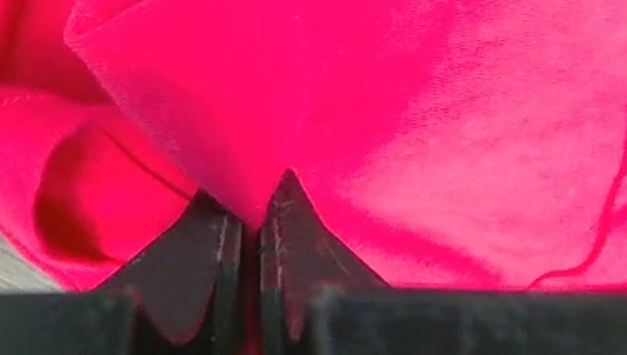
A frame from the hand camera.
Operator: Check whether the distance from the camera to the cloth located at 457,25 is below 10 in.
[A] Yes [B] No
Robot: A
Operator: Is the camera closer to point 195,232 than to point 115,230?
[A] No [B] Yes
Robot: B
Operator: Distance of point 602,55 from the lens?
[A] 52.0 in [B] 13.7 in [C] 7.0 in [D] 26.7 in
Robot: C
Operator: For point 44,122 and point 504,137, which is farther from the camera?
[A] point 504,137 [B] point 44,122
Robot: A
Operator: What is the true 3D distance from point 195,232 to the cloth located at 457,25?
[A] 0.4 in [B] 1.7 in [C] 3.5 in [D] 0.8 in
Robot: C
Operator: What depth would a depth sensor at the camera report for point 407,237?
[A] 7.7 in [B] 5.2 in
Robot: A
